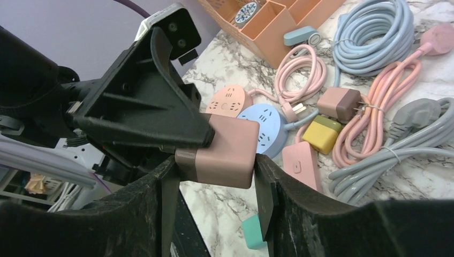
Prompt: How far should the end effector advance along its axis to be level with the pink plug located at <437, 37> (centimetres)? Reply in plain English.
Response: Counting only the direction the gripper points, the pink plug located at <437, 37> is ahead of the jaw tips by 18.8 cm.

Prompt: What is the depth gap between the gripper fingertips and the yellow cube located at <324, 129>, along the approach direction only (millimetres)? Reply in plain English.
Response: Depth-wise, along the approach, the yellow cube located at <324, 129> lies in front of the fingers by 127 mm.

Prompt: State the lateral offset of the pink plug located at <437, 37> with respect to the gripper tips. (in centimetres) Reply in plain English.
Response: To be in line with the pink plug located at <437, 37>, the fingertips should slide 27.0 cm to the right.

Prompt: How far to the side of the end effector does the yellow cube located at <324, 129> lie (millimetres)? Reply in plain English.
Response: With respect to the gripper tips, the lateral displacement of the yellow cube located at <324, 129> is 144 mm to the right.

